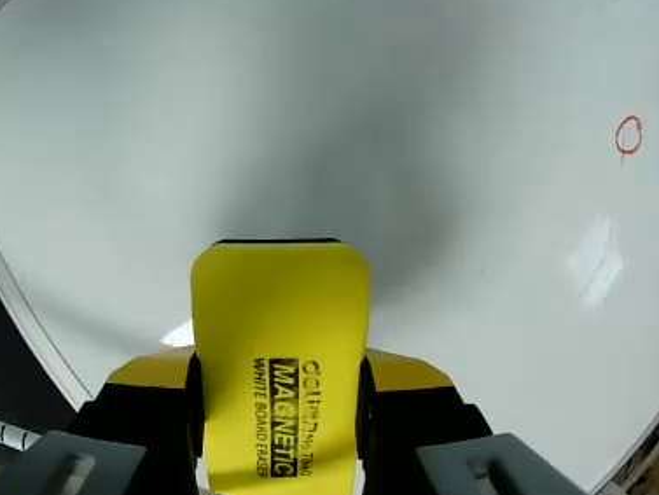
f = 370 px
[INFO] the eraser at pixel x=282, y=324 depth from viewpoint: 9.1 cm
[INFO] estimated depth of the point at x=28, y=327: 14.4 cm
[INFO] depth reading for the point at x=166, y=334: 15.3 cm
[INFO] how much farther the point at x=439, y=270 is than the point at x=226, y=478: 7.1 cm
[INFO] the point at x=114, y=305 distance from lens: 14.9 cm
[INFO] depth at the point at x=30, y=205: 13.8 cm
